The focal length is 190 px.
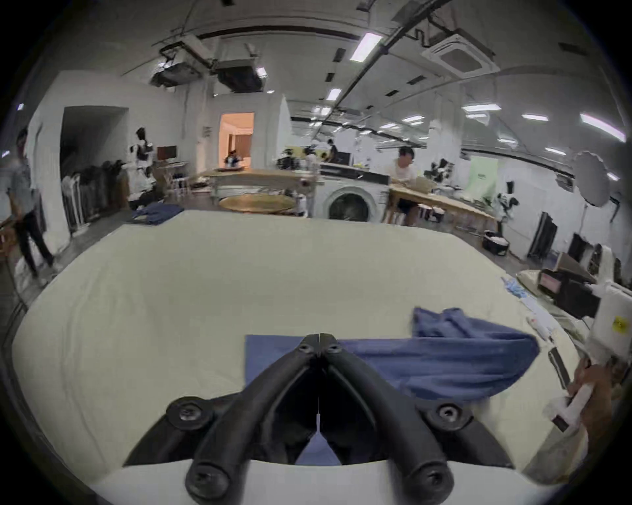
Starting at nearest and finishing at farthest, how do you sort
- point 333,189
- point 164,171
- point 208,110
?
point 333,189
point 164,171
point 208,110

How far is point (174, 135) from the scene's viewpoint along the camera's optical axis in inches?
145.49

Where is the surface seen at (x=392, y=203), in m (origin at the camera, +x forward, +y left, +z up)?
(1.508, -0.659, 0.433)

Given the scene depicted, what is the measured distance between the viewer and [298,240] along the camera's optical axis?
67.7cm

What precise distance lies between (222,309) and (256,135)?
6.286m

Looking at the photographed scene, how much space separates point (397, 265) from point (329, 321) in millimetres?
361

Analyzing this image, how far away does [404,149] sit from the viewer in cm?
184.1

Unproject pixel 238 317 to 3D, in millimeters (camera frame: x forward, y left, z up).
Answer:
(323, 148, -122)

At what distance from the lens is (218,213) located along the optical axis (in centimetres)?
85.7

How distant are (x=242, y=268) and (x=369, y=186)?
120.2 cm

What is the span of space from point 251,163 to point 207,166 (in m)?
1.516

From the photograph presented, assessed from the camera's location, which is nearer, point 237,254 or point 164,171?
point 237,254

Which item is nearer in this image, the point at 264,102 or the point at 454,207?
the point at 454,207

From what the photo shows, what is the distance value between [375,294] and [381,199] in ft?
3.853

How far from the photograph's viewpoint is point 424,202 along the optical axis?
4.779 ft

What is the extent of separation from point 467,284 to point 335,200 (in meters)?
1.092

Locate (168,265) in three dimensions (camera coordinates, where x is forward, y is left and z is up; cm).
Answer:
(41.5, 41.0, -3.4)

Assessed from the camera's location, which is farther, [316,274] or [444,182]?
[444,182]

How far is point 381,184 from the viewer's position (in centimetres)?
135.5

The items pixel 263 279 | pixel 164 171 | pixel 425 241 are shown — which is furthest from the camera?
pixel 164 171

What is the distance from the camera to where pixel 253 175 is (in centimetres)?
128.1

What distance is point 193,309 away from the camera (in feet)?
1.025

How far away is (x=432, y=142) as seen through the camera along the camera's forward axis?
5.067m
